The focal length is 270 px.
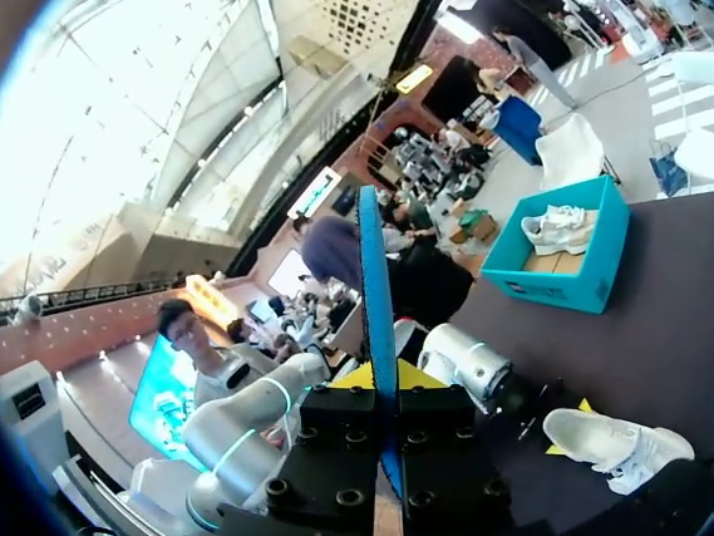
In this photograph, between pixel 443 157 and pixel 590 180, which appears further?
pixel 443 157

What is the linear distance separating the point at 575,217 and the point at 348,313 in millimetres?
2654

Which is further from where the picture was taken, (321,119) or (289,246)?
(289,246)

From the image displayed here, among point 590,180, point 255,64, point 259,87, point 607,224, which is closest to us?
point 607,224

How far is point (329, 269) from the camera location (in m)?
2.180

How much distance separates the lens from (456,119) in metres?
5.144

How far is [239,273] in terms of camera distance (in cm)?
738.0

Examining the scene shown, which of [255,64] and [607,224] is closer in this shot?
[607,224]

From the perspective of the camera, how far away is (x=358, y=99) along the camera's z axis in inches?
247.55

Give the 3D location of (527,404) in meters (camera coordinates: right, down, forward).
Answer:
(0.277, 0.234, 0.330)

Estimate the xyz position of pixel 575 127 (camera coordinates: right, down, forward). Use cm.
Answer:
(141.7, -95.0, 111.5)

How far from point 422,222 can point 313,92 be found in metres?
5.086

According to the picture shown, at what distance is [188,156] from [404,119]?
536.2 centimetres

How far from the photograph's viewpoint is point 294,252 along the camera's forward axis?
714.2 cm

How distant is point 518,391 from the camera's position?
13.66 inches

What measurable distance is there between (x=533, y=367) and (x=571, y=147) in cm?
160.9

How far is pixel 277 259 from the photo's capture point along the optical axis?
726.4 cm

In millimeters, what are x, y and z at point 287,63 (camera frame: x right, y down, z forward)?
(-1758, -4643, 4592)

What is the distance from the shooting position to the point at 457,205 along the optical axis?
154.17 inches

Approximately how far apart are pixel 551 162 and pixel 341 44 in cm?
582.4

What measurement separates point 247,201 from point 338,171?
8.631 feet

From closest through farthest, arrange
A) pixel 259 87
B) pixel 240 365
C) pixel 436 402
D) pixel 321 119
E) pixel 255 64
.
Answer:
pixel 436 402 < pixel 240 365 < pixel 255 64 < pixel 259 87 < pixel 321 119

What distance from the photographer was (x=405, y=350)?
1.477 metres
